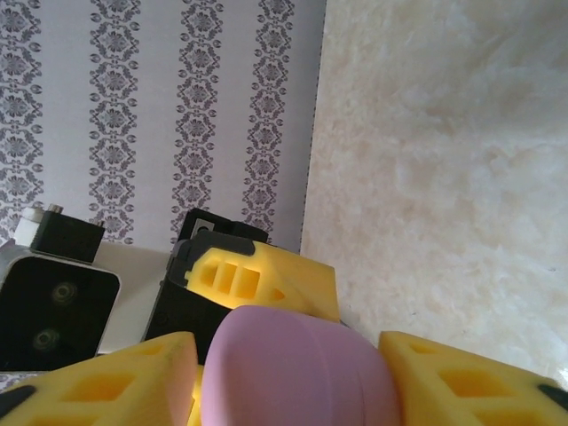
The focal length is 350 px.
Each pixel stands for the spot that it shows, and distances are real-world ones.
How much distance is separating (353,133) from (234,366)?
0.484m

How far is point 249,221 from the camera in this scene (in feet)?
2.317

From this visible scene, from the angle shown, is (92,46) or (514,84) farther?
(92,46)

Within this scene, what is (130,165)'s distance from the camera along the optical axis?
603 mm

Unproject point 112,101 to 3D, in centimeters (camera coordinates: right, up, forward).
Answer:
(-28.5, 19.1, 57.4)

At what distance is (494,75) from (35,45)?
24.28 inches

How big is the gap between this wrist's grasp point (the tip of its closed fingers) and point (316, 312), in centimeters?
2.1

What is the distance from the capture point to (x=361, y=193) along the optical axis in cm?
50.3

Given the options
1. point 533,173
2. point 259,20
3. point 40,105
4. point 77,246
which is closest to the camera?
point 77,246

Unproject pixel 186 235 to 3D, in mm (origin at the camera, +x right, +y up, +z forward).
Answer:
(-49, -10, 176)

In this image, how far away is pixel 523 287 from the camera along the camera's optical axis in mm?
290

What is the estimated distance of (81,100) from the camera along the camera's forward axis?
556 millimetres

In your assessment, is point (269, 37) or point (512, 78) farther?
point (269, 37)

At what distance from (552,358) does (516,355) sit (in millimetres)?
29

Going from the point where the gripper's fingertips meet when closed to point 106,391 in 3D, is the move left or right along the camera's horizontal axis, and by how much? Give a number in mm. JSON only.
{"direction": "left", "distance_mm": 37}

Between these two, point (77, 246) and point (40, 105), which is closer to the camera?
point (77, 246)

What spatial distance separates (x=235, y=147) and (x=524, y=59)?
1.569ft

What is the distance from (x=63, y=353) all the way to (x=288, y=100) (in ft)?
2.045

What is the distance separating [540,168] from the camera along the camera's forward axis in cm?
27.9

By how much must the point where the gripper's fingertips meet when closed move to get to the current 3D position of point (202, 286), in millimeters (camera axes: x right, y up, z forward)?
(-32, 9, 41)

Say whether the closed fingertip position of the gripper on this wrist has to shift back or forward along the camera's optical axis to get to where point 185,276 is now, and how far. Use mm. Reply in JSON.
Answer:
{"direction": "forward", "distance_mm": 50}

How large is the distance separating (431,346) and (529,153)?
0.282 metres

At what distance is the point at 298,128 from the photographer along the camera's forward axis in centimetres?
70.7

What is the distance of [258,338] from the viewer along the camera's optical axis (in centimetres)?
8.3

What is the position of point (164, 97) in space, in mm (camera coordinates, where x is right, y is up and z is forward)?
(-208, 208, 603)

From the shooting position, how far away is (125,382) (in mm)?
70

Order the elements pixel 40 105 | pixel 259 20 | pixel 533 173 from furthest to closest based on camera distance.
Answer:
1. pixel 259 20
2. pixel 40 105
3. pixel 533 173
